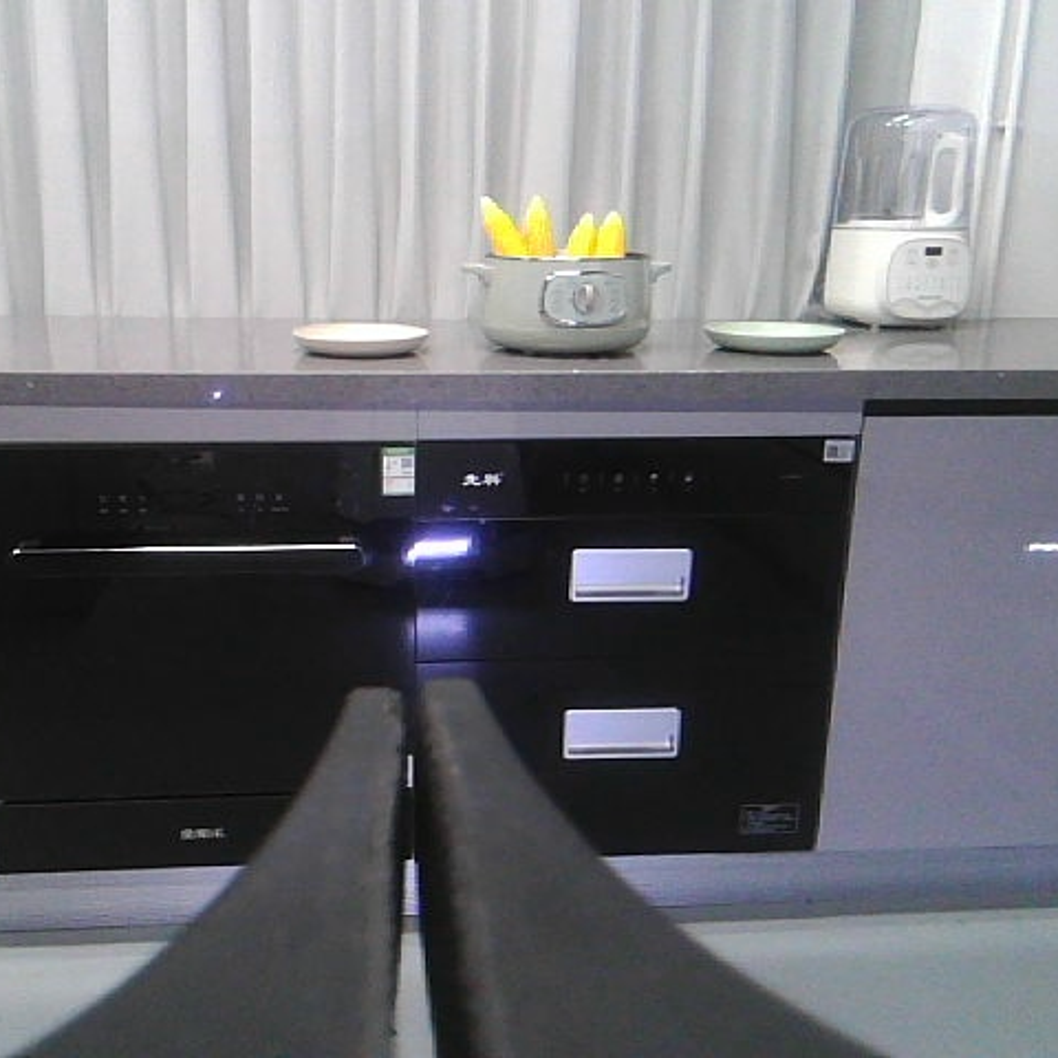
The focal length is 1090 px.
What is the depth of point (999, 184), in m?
1.963
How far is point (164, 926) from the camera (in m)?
1.553
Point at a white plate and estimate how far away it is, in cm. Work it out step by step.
Position in the image: (331, 340)
Opposite edges: (296, 339), (424, 339)
Size in pixels = 424 - 296 = 128 px
Physical size ≈ 17.6 cm
Depth = focal length · physical size / size in pixels = 1090 · 17.6 / 128 = 149.9 cm
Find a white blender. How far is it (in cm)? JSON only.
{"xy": [900, 243], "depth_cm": 178.8}
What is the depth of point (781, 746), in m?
1.552
